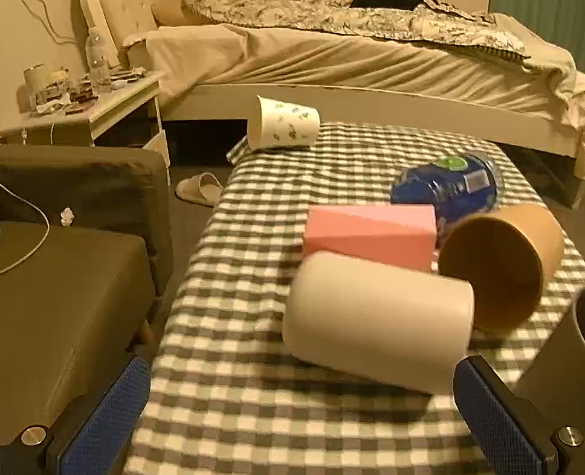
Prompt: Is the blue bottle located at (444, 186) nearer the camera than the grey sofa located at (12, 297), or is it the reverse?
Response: the blue bottle

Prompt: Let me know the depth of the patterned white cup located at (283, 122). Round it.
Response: 44 centimeters

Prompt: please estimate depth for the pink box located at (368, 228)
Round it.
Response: 26 centimeters

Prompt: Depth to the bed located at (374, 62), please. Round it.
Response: 116 centimeters

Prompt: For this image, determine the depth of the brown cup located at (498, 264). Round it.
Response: 28 centimeters

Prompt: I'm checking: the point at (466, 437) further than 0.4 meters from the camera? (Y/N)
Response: N

